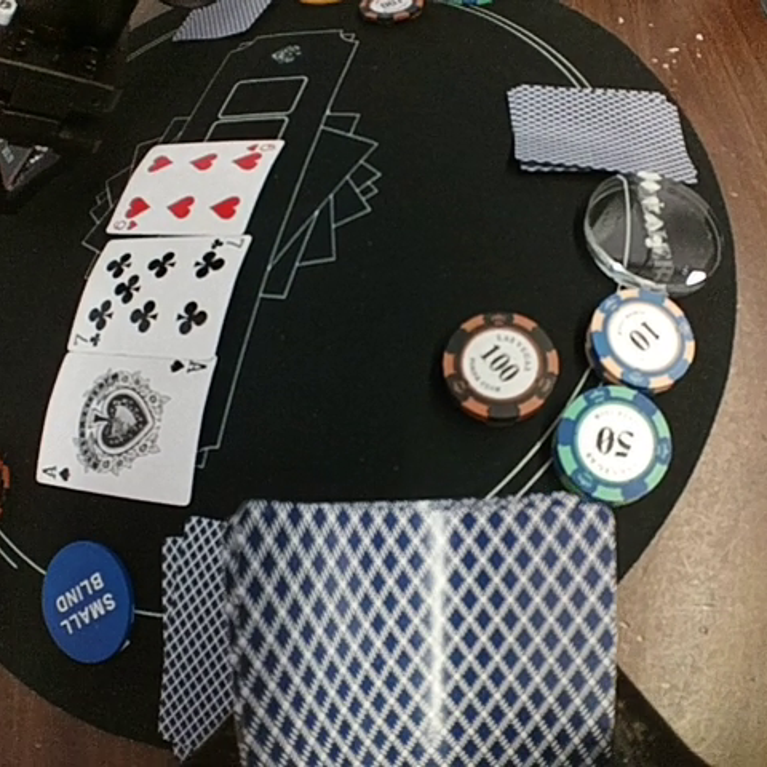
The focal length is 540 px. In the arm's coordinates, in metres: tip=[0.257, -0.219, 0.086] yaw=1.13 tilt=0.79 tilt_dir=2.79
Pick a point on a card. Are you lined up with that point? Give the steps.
Card: at (122, 430)
Spot straight below the gripper: (444, 677)
Error right in the image ≈ -0.138 m
Error up in the image ≈ 0.072 m
Image right, in the arm's axes = (cos(yaw), sin(yaw)) = (cos(1.13), sin(1.13)) = (0.427, 0.904)
Image up, in the arm's axes = (-sin(yaw), cos(yaw)) = (-0.904, 0.427)
Move = error right · image right + error up · image up = -0.138 · (0.427, 0.904) + 0.072 · (-0.904, 0.427) = (-0.124, -0.094) m
New position = tip + move = (0.257, -0.219) + (-0.124, -0.094) = (0.133, -0.313) m
Distance to move = √((-0.124)² + (-0.094)²) = 0.156 m
Lined up (within 0.02 m)? 0.156 ≥ 0.02, so no
